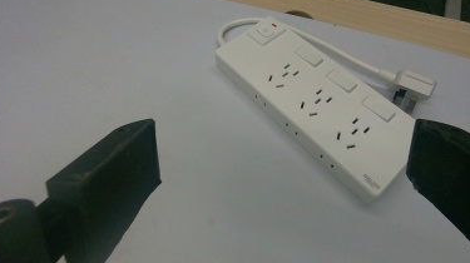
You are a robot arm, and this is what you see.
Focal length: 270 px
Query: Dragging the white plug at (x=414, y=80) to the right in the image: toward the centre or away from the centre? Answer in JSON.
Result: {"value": "away from the centre"}
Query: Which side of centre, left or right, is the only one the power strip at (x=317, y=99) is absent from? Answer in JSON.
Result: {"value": "left"}
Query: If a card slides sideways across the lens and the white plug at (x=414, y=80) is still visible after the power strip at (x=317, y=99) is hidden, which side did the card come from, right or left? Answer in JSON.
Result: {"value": "left"}
